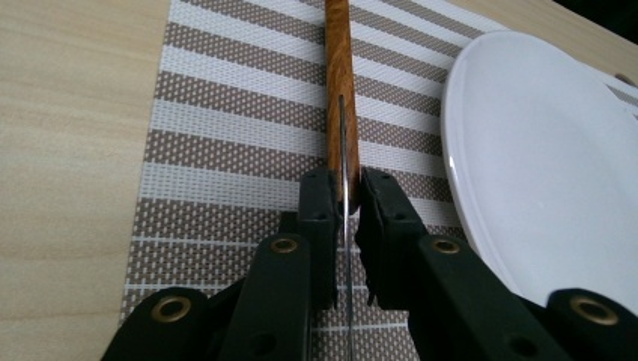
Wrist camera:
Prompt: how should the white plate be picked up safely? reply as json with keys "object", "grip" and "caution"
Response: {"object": "white plate", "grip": "hold it gently by the rim and keep it level", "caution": "don't squeeze hard or drop it, it could chip or break"}

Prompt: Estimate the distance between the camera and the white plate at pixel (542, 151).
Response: 18.2 centimeters.

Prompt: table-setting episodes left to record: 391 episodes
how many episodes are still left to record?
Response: 391 episodes

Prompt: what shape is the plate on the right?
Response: rounded, with a curved rim

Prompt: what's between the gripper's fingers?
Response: a thin metal strip, seen edge-on

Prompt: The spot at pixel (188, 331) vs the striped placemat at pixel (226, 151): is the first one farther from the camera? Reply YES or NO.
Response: NO.

